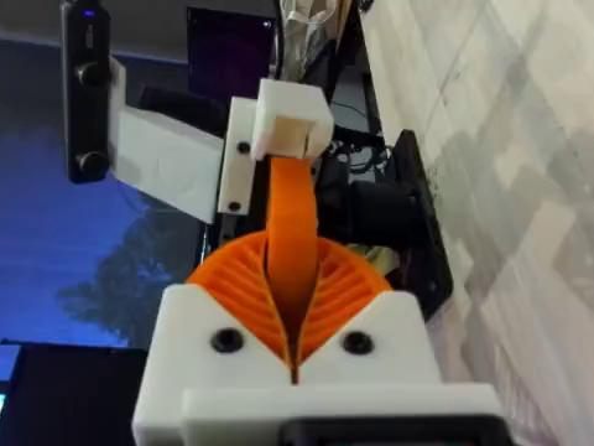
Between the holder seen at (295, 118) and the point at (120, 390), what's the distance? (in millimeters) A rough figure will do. ~1698 mm.
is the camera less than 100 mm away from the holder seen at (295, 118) No.
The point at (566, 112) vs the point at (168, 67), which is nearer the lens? The point at (566, 112).
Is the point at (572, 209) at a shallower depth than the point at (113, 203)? Yes.
